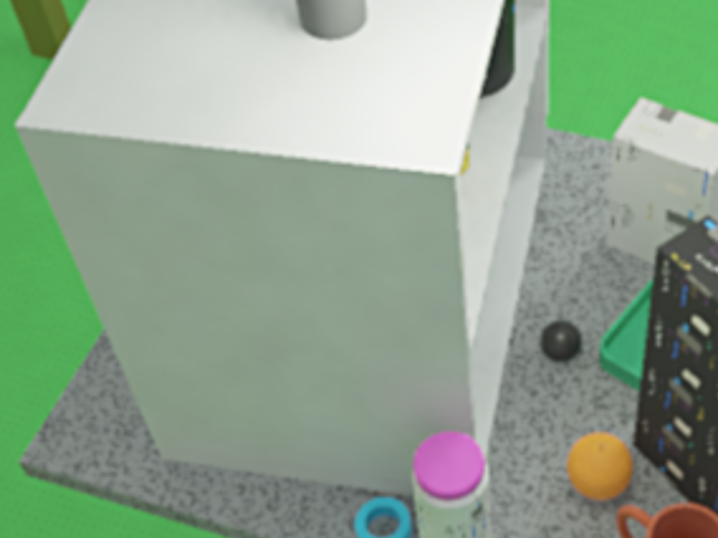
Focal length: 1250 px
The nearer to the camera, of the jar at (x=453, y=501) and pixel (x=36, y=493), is the jar at (x=453, y=501).
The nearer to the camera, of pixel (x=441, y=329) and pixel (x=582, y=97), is pixel (x=441, y=329).
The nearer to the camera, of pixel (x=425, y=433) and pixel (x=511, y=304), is pixel (x=425, y=433).
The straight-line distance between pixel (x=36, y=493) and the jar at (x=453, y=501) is 1135 millimetres.
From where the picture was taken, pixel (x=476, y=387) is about 1217 millimetres away.
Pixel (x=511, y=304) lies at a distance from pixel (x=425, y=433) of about 252 millimetres.
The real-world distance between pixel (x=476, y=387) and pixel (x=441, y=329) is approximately 286 millimetres.
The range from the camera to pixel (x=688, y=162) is 1168 millimetres.
